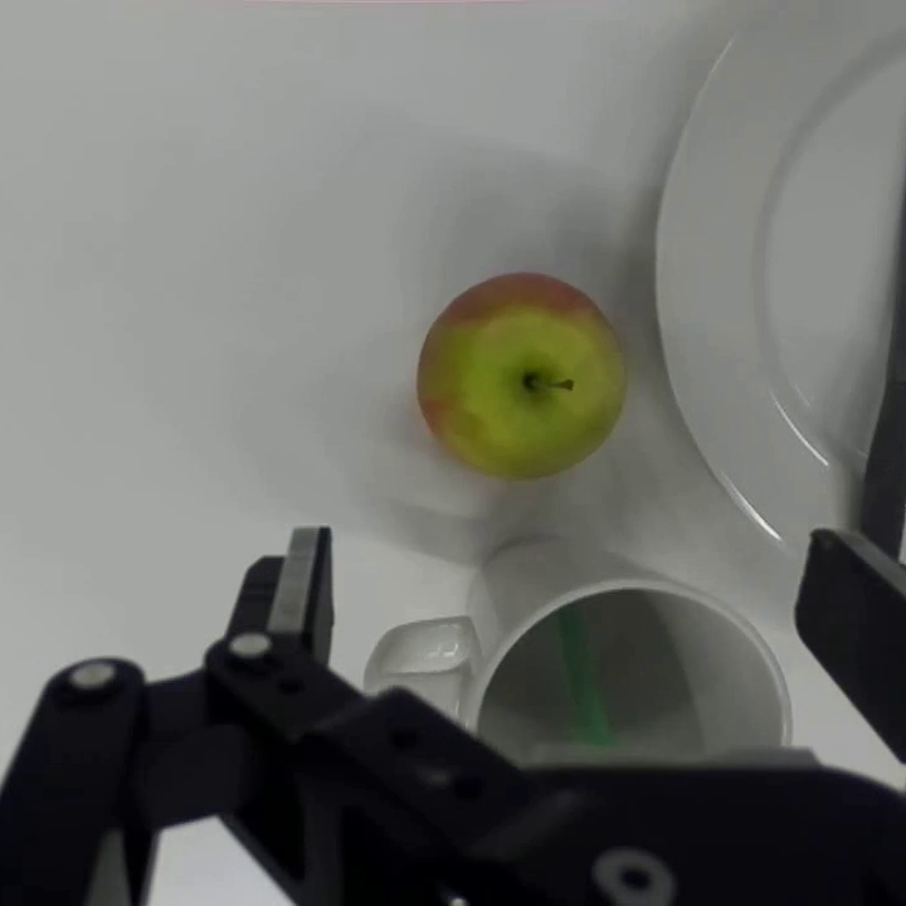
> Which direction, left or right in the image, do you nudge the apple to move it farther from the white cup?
left
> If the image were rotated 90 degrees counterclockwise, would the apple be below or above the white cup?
below
